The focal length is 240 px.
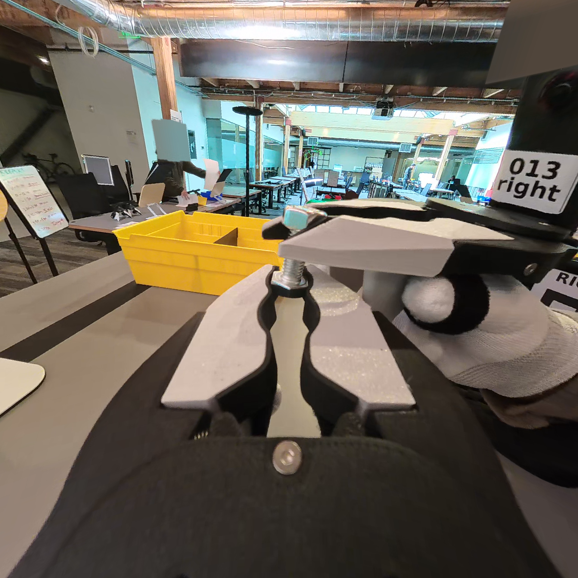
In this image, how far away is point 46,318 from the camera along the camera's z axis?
35.0 cm

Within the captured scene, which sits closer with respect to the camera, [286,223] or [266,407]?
[286,223]

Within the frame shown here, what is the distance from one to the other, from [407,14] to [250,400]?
160.27 inches

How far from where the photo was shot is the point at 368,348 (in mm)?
78

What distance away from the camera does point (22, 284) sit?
8.365 feet

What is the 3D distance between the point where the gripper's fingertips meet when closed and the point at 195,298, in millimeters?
330

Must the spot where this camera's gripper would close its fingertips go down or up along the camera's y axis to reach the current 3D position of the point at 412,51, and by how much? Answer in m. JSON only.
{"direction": "up", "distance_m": 2.988}

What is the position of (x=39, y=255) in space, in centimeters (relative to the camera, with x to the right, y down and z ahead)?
(-331.7, -45.0, 322.1)

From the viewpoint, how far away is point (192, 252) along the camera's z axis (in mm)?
396

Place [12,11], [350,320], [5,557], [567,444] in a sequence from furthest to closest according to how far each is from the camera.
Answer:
[12,11]
[567,444]
[5,557]
[350,320]

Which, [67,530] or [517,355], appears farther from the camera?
[517,355]

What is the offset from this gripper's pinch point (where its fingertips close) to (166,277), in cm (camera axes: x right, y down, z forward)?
(-22.1, -1.0, 29.3)

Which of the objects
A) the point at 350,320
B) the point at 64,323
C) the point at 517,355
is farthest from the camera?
the point at 64,323

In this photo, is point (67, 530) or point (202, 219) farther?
point (202, 219)

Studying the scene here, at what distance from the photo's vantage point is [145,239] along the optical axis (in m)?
0.397

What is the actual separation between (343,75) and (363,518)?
4503 millimetres

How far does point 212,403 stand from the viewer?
0.063 meters

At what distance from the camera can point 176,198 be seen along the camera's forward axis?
3405 mm

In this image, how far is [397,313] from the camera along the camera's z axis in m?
0.125

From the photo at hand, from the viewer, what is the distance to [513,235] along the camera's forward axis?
111mm

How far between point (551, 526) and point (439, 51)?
4.540 meters

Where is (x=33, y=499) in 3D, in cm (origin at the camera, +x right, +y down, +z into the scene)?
(-18.3, 15.0, 17.3)

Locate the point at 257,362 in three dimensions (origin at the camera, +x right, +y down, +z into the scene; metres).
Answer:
(-0.010, 0.022, 0.073)

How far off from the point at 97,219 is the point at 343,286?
2.929 m

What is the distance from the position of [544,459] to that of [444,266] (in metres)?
0.251

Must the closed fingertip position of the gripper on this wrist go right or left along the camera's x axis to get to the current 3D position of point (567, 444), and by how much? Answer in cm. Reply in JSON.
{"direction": "right", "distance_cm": 25.2}
